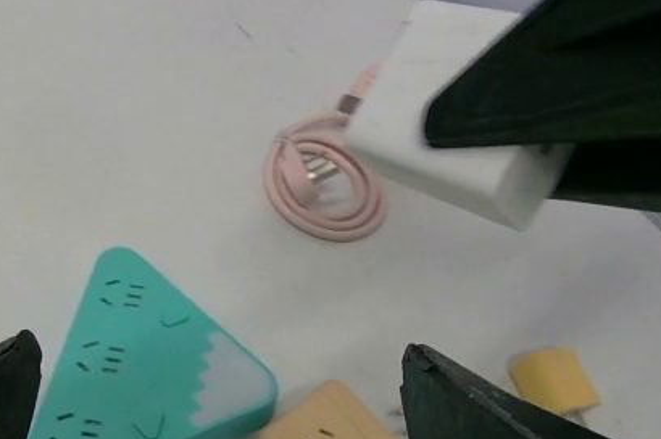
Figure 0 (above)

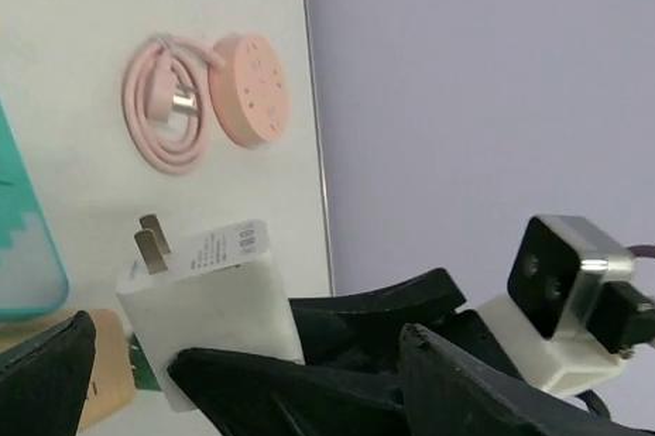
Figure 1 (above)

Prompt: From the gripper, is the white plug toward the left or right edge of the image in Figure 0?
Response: Right

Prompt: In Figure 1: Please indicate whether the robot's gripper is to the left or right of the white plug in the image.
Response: Right

